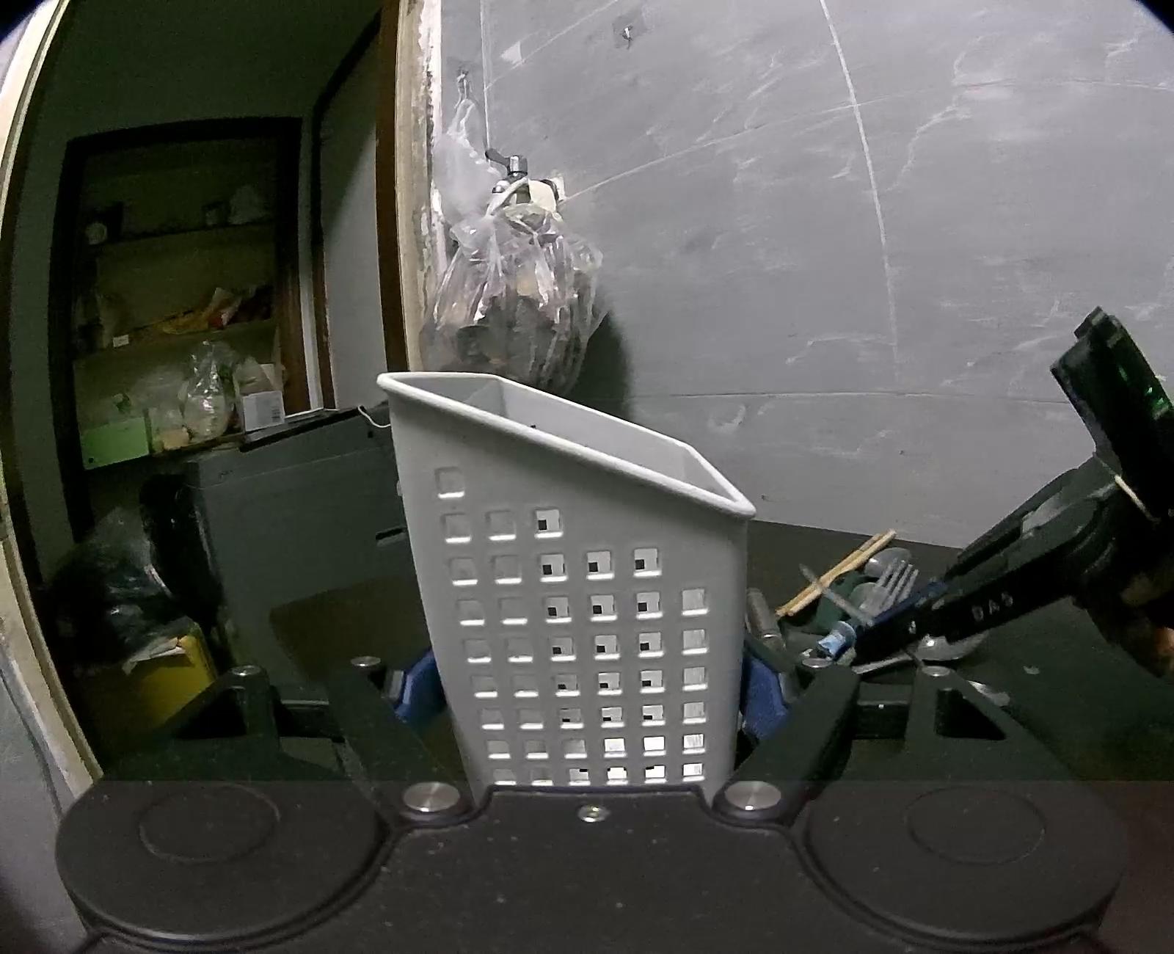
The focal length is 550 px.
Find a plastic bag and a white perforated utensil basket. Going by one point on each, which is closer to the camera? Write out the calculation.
Plastic bag: pixel (515, 299), depth ≈ 55.1 cm
White perforated utensil basket: pixel (580, 544), depth ≈ 10.9 cm
Compare the depths: 10.9 < 55.1
Answer: white perforated utensil basket
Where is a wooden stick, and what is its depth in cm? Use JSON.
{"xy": [858, 558], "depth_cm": 43.6}
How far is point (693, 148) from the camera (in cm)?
54.0
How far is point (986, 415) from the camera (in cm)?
40.0
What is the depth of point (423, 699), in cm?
11.6
